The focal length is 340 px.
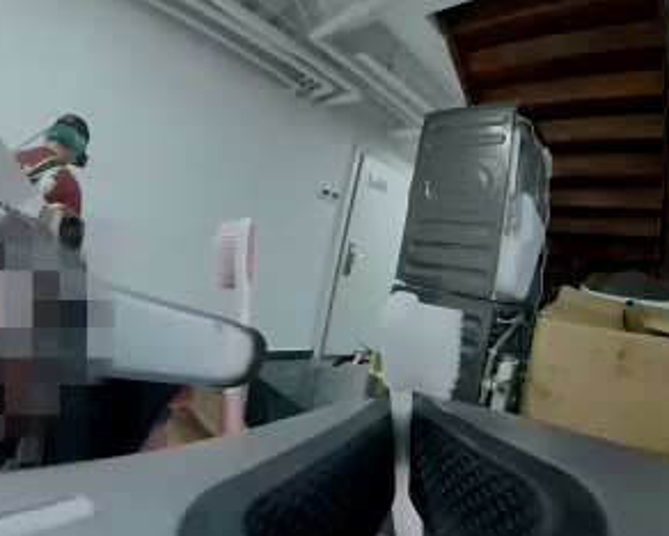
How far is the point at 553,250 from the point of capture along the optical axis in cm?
275.0

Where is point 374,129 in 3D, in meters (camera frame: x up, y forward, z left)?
(1.442, 3.409, -0.388)

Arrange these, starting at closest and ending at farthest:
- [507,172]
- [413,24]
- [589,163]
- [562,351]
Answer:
[562,351] → [507,172] → [413,24] → [589,163]

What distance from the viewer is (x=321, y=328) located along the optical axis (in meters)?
3.292

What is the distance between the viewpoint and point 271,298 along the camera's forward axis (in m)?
2.993

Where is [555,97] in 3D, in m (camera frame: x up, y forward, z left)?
(1.053, 1.699, -1.352)

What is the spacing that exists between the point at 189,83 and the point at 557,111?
260.6 cm

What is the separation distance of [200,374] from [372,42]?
2.840m

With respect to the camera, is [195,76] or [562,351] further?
[195,76]

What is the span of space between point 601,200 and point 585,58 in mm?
1121

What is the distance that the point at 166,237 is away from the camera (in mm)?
2405

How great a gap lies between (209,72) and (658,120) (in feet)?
10.245

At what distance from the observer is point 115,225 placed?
2.183 meters

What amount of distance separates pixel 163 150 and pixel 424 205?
1.857 meters

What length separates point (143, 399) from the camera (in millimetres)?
146

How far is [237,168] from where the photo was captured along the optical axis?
2.633 metres

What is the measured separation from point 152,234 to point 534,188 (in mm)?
2389

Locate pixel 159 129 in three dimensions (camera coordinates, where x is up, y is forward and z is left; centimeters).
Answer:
(91.5, 223.1, 124.4)

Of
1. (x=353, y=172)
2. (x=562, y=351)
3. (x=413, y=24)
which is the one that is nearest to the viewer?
(x=562, y=351)

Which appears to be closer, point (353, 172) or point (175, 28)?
point (175, 28)

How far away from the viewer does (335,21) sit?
1.894 meters

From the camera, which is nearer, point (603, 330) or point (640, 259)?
point (603, 330)

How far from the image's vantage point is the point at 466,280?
1324mm
